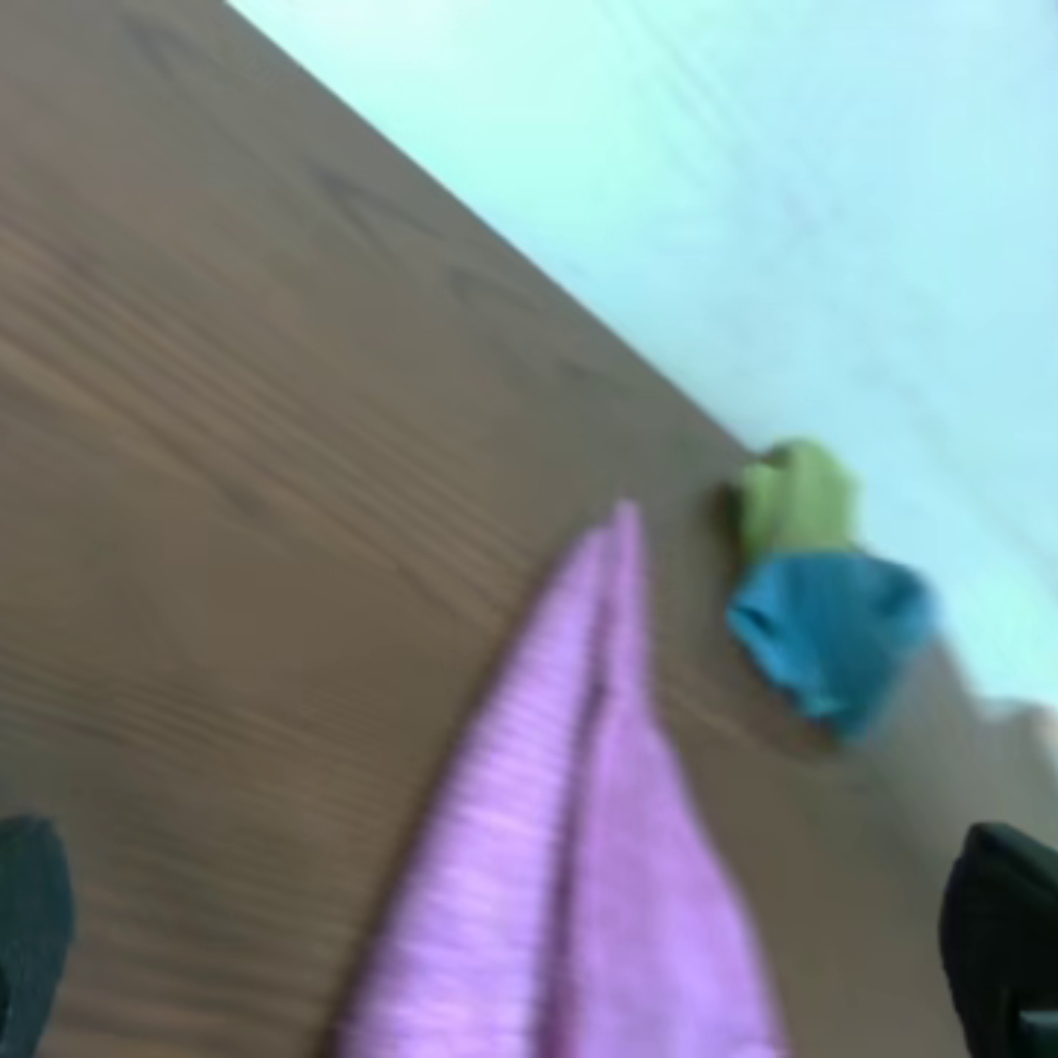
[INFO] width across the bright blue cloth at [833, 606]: 117mm
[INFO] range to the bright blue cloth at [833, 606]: 633mm
